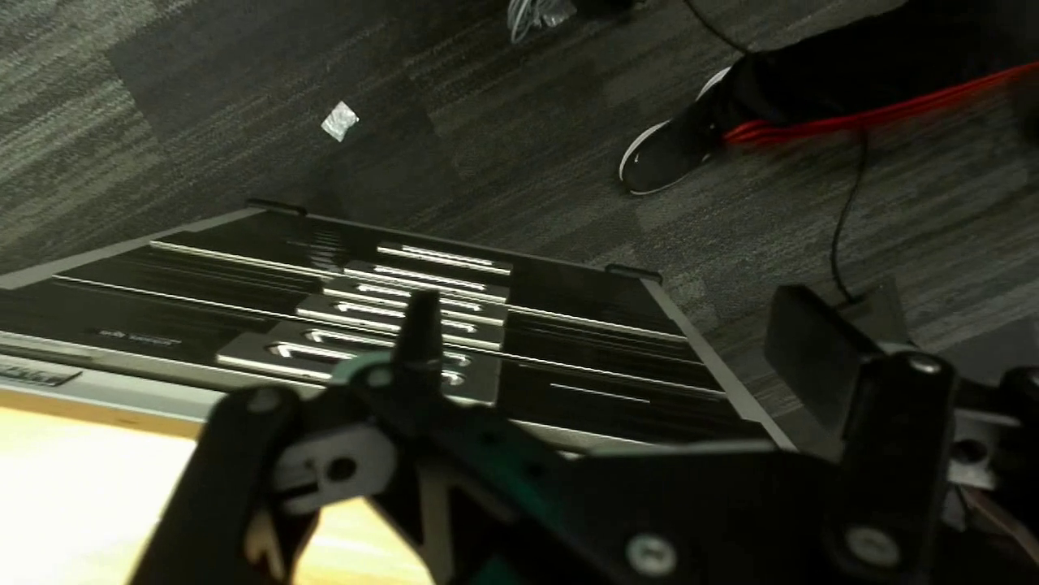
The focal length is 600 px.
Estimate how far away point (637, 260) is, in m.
1.255
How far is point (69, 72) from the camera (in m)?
1.197
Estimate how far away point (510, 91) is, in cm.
118.4
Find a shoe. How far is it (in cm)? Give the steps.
Position in the image: (676, 145)
Endpoints: (622, 180), (705, 129)
Apparent span = √((705 - 622)² + (180 - 129)²) = 97 px
True span ≈ 18.8 cm
Depth = focal length · true span / apparent span = 600 · 18.8 / 97 = 116.3 cm
